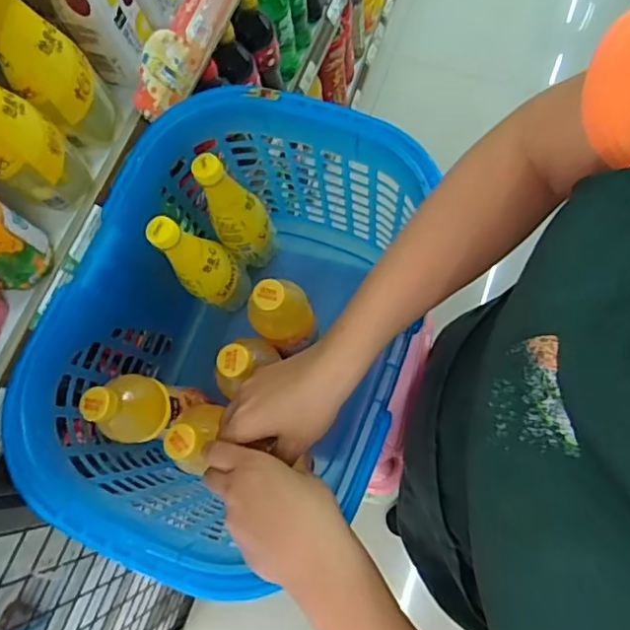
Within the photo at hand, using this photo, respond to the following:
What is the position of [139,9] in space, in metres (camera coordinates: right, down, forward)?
(-0.163, -0.285, 0.503)

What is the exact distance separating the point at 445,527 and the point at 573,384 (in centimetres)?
25.0

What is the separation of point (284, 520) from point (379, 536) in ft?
3.095

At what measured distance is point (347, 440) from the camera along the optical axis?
442 millimetres

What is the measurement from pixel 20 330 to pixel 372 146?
0.356m

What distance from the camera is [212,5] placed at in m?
0.585

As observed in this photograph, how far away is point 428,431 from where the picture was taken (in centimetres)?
48.5

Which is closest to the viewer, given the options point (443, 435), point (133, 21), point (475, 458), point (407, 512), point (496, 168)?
point (475, 458)

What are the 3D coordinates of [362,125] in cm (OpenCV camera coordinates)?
(4.4, -17.4, 49.9)

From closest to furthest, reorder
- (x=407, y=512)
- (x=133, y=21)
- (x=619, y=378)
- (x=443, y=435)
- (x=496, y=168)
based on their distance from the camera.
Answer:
(x=619, y=378) < (x=496, y=168) < (x=443, y=435) < (x=133, y=21) < (x=407, y=512)

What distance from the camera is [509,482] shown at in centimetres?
27.4

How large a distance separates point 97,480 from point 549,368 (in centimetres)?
40.5

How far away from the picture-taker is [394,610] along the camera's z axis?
354mm

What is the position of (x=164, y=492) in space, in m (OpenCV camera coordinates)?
(-0.144, 0.169, 0.560)

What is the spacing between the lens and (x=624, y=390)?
0.221 metres

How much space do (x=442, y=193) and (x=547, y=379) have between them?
17.2 centimetres

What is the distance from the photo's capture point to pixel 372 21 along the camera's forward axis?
1408 millimetres

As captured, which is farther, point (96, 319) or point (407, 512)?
point (407, 512)

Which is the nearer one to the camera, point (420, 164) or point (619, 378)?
point (619, 378)

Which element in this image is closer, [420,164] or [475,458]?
[475,458]

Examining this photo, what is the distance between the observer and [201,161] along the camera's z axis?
54.3cm

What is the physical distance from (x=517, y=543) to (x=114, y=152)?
1.558 feet

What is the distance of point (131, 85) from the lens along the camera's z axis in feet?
1.822
